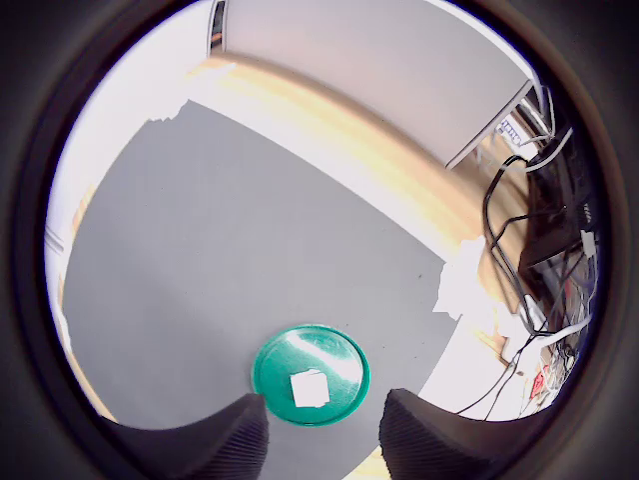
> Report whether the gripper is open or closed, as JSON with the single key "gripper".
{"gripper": "open"}
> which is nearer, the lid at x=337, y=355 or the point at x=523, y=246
The lid at x=337, y=355
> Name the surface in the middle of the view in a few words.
A flat grey mat or sheet
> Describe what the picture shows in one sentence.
A fisheye view shows two dark gripper fingers near a round green dish with a small white square object on it, on a grey surface with a tangle of cables off to the right.
